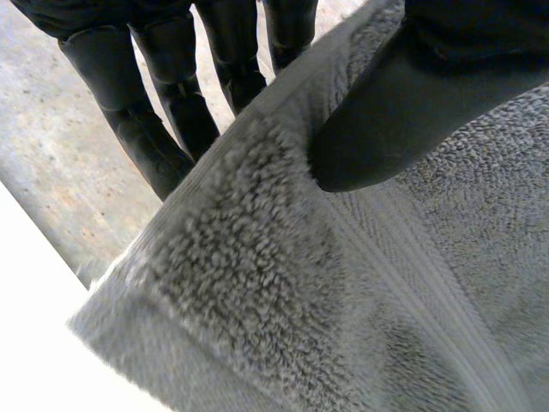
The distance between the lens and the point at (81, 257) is 64.9 centimeters.
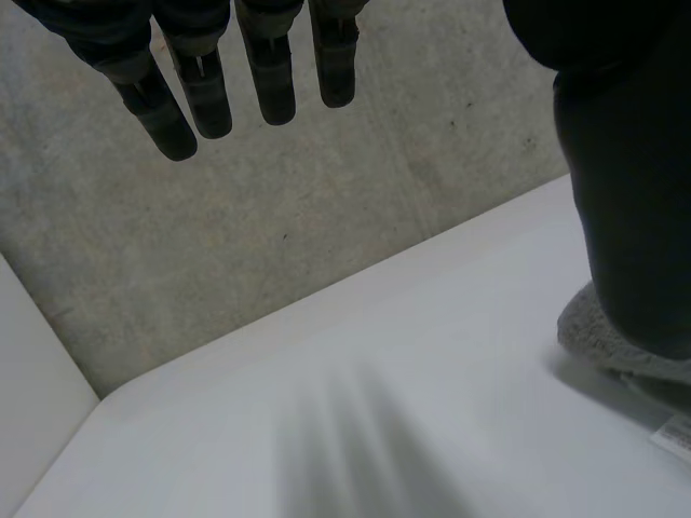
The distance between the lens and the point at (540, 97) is 67.2 centimeters.
